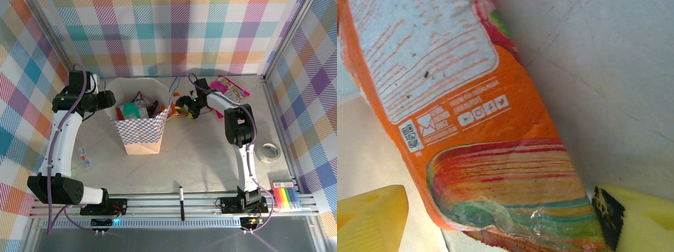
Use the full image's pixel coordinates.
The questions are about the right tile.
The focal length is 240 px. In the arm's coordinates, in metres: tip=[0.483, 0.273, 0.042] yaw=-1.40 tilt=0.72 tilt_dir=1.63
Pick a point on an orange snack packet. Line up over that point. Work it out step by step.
Orange snack packet: at (462, 112)
Spot straight below the gripper: (499, 197)
Offset right in the picture ≈ -0.005 m
Offset up in the picture ≈ 0.038 m
Picture right, in the arm's axes = (cos(yaw), sin(yaw)) = (cos(-1.40), sin(-1.40)) = (0.170, -0.985)
Picture up, in the arm's axes = (-sin(yaw), cos(yaw)) = (0.985, 0.170)
Move = offset right * picture right + offset up * picture up = -0.005 * (0.170, -0.985) + 0.038 * (0.985, 0.170) = (0.037, 0.011) m
Goal = tip + move = (0.483, 0.273) + (0.037, 0.011) = (0.520, 0.284) m
Length of the move = sqrt(0.037^2 + 0.011^2) = 0.039 m
Already lined up (within 0.02 m)? 0.039 >= 0.02, so no
